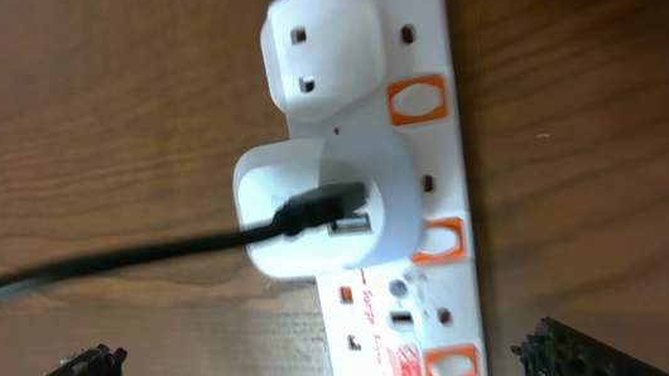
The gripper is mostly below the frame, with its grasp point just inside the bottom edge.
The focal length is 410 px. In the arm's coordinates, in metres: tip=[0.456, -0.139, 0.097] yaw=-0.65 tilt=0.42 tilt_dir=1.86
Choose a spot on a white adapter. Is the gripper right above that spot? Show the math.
White adapter: at (282, 169)
Going straight down, the gripper lands at: (375, 271)
Error right in the image ≈ -0.026 m
Error up in the image ≈ 0.043 m
Image right, in the arm's axes = (cos(yaw), sin(yaw)) = (cos(-0.65), sin(-0.65)) = (0.796, -0.605)
Image up, in the arm's axes = (-sin(yaw), cos(yaw)) = (0.605, 0.796)
Move = error right * image right + error up * image up = -0.026 * (0.796, -0.605) + 0.043 * (0.605, 0.796) = (0.005, 0.050) m
Goal = tip + move = (0.456, -0.139) + (0.005, 0.050) = (0.461, -0.089) m
Length of the move = sqrt(0.005^2 + 0.050^2) = 0.050 m
Lined up (within 0.02 m)? 0.050 >= 0.02, so no
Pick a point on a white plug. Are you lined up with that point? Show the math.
White plug: at (321, 32)
Going straight down, the gripper lands at: (375, 271)
Error right in the image ≈ -0.022 m
Error up in the image ≈ 0.092 m
Image right, in the arm's axes = (cos(yaw), sin(yaw)) = (cos(-0.65), sin(-0.65)) = (0.796, -0.605)
Image up, in the arm's axes = (-sin(yaw), cos(yaw)) = (0.605, 0.796)
Move = error right * image right + error up * image up = -0.022 * (0.796, -0.605) + 0.092 * (0.605, 0.796) = (0.038, 0.087) m
Goal = tip + move = (0.456, -0.139) + (0.038, 0.087) = (0.494, -0.052) m
Length of the move = sqrt(0.038^2 + 0.087^2) = 0.095 m
Lined up (within 0.02 m)? 0.095 >= 0.02, so no
